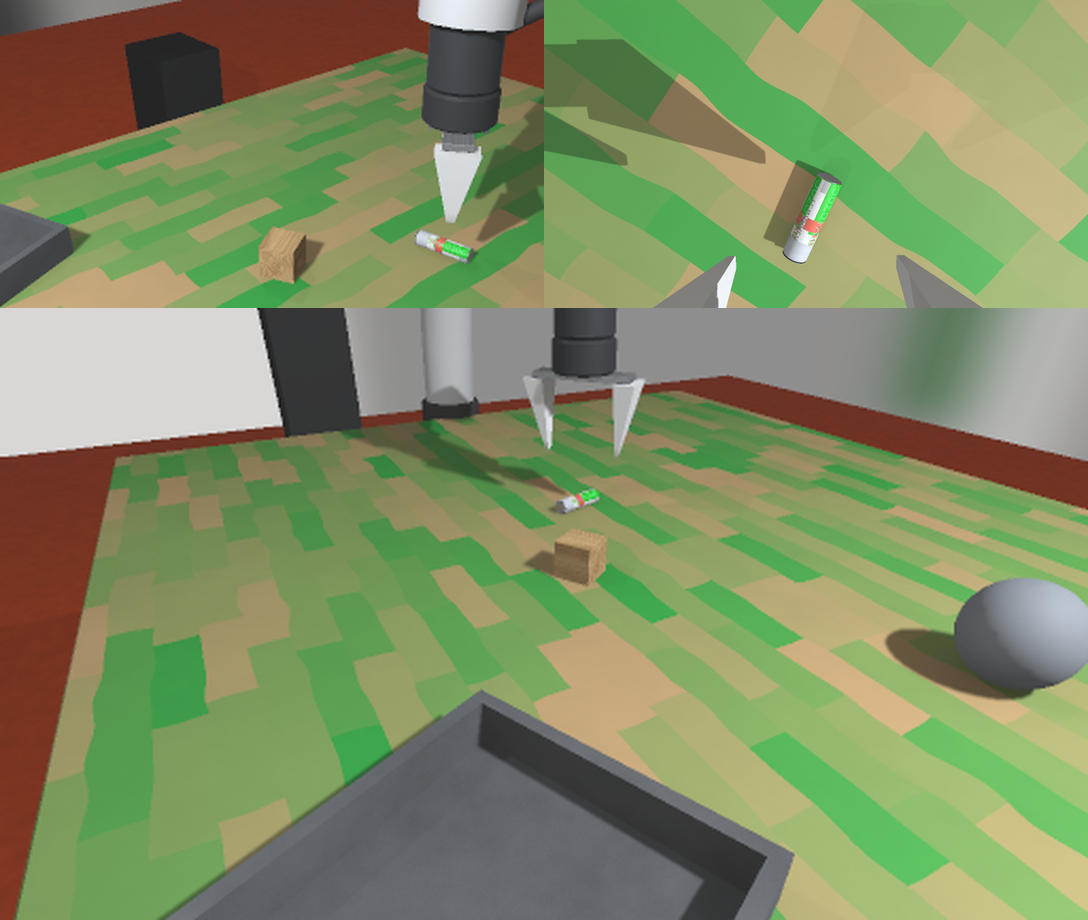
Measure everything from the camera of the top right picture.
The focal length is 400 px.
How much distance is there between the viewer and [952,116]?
0.211 metres

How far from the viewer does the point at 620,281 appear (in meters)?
0.233

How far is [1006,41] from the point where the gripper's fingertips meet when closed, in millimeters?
146

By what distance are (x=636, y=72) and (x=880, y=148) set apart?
5.27 inches

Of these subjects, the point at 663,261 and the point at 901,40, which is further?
the point at 663,261

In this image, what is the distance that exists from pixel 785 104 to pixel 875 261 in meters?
0.105

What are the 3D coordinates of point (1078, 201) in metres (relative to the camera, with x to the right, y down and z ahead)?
(0.149, 0.027, 0.224)

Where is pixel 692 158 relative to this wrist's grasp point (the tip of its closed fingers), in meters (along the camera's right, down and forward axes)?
(-0.067, -0.043, 0.047)

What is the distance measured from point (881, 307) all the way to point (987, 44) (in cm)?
16.1

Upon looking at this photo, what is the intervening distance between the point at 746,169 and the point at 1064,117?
0.571 feet

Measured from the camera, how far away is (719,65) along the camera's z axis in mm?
203

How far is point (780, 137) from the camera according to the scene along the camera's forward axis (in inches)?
8.38

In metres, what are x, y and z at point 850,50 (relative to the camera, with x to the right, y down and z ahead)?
(0.018, -0.053, 0.202)

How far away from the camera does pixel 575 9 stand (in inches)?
7.70

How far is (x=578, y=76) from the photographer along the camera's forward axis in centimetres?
20.4

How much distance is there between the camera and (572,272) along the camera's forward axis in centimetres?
23.1

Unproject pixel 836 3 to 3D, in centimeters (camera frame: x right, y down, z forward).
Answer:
(1.0, -7.5, 19.6)

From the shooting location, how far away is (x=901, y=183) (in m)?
0.220

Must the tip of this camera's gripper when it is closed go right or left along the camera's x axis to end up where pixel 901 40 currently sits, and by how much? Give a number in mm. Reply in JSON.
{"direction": "right", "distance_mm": 43}

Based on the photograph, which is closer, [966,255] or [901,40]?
[901,40]

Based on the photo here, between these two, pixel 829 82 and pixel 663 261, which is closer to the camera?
pixel 829 82

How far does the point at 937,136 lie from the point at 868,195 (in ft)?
0.162

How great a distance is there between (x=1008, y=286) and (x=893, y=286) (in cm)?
6.9

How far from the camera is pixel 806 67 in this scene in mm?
204
